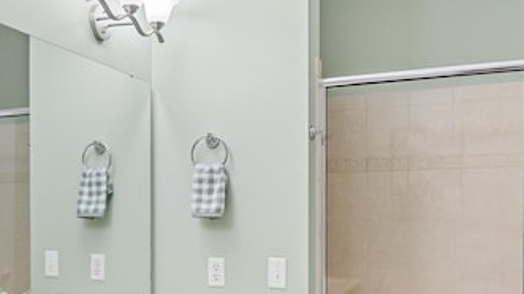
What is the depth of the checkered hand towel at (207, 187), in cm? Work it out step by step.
Edges: (210, 164), (210, 219)
Physical size ≈ 21.2 cm
Apparent size = 219 − 164 = 55 px
Focal length ≈ 620 px
Distance = focal length × physical size ÷ apparent size = 620 × 21.2 ÷ 55 = 239.0 cm
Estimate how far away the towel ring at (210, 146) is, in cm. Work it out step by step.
Edges: (190, 149), (229, 149)
Physical size ≈ 15.6 cm
Apparent size = 229 − 190 = 39 px
Distance = focal length × physical size ÷ apparent size = 620 × 15.6 ÷ 39 = 248.0 cm
